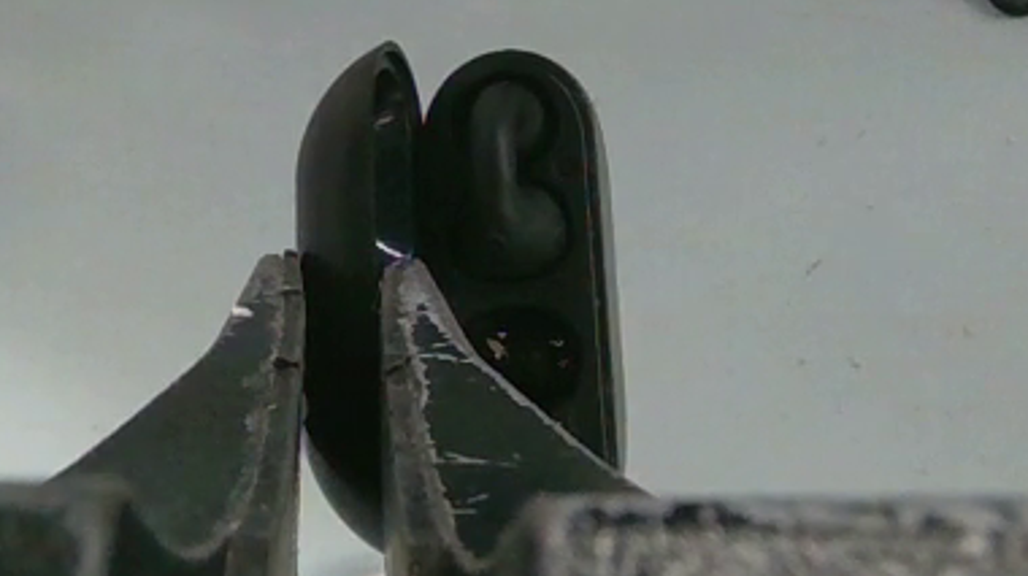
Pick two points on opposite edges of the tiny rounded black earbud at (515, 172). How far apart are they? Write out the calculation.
True size ≈ 2.7 cm
Endpoints: (515, 82), (515, 277)
Apparent size = 277 - 82 = 195 px
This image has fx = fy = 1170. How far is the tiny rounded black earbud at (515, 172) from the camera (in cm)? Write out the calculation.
Distance from the camera = focal length * true size / apparent size = 1170 * 2.7 / 195 = 16.2 cm
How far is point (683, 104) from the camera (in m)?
0.47
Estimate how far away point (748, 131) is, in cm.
45.9
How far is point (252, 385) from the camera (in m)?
0.10
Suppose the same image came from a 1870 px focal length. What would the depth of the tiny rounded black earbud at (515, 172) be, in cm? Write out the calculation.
Distance from the camera = focal length * true size / apparent size = 1870 * 2.7 / 195 = 25.9 cm
